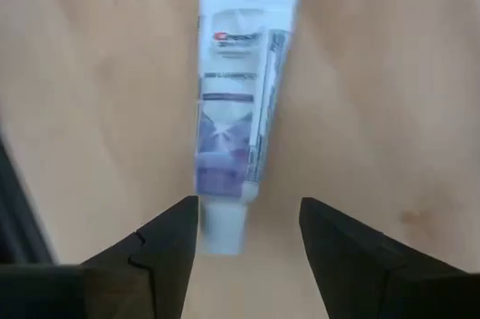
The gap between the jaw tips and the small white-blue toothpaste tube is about 6.4 centimeters.
